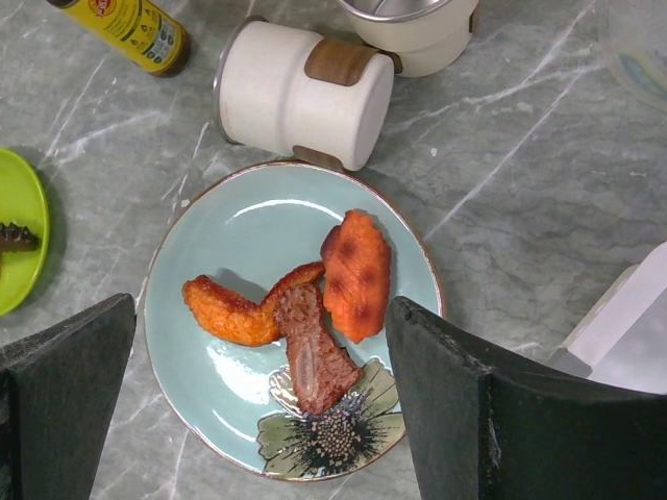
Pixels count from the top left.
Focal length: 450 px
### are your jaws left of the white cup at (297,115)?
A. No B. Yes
B.

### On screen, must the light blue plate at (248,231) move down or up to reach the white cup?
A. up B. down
A.

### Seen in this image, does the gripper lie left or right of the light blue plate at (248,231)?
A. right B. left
A.

